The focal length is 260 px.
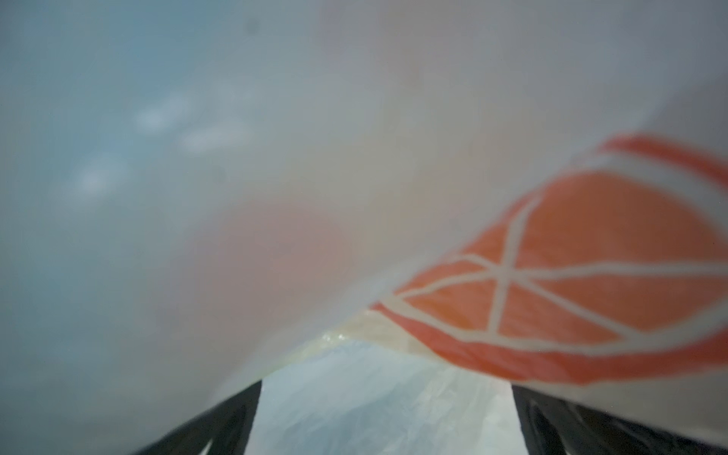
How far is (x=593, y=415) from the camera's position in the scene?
6.6 cm

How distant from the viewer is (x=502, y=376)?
4.01 inches

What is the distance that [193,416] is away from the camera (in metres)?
0.077

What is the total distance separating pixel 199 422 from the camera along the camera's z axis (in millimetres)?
71

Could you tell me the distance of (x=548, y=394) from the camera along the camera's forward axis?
0.075 m
